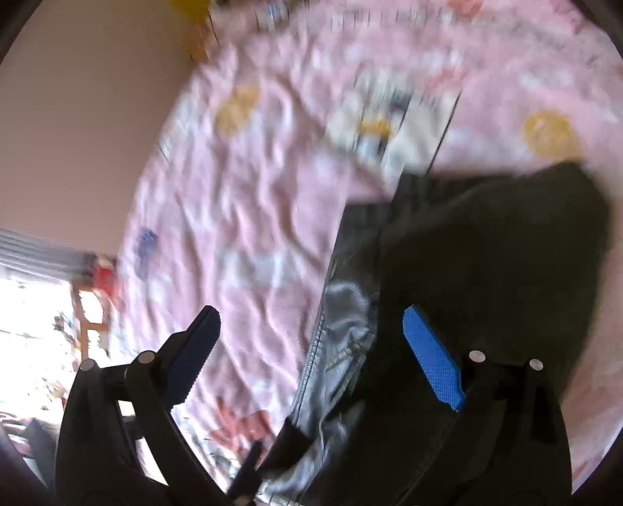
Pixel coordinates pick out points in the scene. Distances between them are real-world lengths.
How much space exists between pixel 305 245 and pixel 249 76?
434 mm

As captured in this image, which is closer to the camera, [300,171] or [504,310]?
[504,310]

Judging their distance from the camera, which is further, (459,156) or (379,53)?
(379,53)

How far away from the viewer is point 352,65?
13.28 inches

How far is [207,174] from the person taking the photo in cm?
41.4

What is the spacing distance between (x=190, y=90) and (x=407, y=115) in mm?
649

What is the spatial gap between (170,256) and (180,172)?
7.48 inches

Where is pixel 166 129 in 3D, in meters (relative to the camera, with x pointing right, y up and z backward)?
(-0.450, 0.333, -0.565)

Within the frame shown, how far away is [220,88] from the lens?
1.568 ft

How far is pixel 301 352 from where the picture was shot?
0.27 metres

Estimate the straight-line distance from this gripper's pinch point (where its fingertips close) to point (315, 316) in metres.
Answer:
0.16

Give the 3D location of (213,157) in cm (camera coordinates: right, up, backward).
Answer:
(-19.8, 16.0, -41.7)

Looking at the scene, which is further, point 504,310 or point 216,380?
point 216,380

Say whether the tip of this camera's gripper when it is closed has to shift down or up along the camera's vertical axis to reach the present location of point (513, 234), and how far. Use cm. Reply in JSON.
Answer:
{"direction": "up", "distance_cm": 4.2}

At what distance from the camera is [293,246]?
306 mm

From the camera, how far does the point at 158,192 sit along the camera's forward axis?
48.7 cm

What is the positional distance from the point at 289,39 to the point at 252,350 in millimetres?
662

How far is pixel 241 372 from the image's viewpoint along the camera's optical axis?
0.31 metres

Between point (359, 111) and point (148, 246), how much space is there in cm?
52.2

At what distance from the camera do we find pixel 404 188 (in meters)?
0.24

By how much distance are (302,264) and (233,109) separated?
370 mm

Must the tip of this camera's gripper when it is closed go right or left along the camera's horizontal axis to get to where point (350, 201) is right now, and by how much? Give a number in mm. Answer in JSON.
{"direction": "right", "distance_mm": 43}

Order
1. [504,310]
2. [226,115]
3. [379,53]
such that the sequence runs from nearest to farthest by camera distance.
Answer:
1. [504,310]
2. [379,53]
3. [226,115]

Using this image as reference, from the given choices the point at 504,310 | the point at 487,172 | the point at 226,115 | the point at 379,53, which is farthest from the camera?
the point at 226,115

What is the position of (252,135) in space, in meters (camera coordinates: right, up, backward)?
(-0.111, 0.187, -0.389)

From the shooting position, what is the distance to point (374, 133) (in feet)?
0.97

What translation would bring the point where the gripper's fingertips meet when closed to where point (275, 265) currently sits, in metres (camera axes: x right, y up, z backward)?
(-0.052, 0.002, -0.181)
